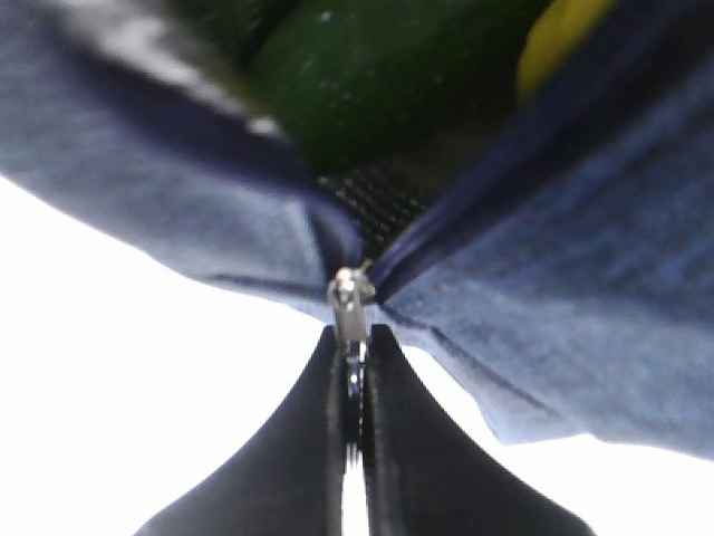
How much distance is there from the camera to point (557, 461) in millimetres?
184

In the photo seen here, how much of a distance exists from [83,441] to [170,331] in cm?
5.3

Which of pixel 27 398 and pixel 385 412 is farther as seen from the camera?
pixel 27 398

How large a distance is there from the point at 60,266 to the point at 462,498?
0.240 metres

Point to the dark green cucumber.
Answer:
[368,61]

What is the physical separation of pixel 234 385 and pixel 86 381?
2.55 inches

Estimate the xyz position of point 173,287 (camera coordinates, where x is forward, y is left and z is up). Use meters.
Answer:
(0.236, 0.080, -0.017)

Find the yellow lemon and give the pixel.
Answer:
(558, 34)

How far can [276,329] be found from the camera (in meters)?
0.220

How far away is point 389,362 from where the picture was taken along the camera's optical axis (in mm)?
98

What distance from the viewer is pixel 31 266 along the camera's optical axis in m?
0.254

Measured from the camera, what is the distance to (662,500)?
0.175 m

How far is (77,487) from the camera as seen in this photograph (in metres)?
0.211

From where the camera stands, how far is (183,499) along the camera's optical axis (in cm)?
6.3

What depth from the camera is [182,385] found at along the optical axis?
0.219 meters

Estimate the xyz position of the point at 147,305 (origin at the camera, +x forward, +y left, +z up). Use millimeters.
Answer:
(235, 90, -25)

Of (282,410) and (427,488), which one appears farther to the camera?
(282,410)

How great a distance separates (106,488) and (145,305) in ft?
0.235

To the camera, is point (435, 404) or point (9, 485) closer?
point (435, 404)
